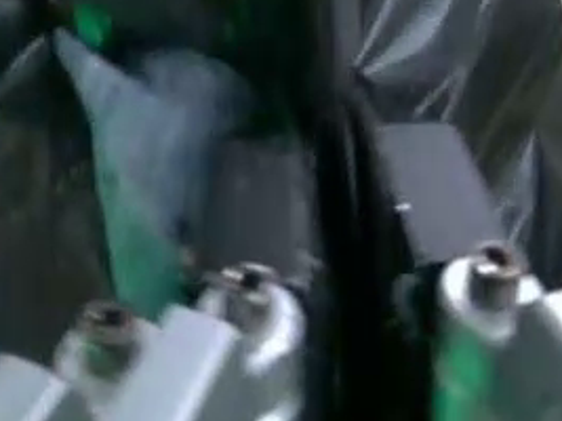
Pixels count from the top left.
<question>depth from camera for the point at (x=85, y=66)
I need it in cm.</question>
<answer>13.6 centimetres</answer>
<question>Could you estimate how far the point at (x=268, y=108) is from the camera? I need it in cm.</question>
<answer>12.5 centimetres</answer>
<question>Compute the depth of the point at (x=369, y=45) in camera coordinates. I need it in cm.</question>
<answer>12.8 centimetres</answer>
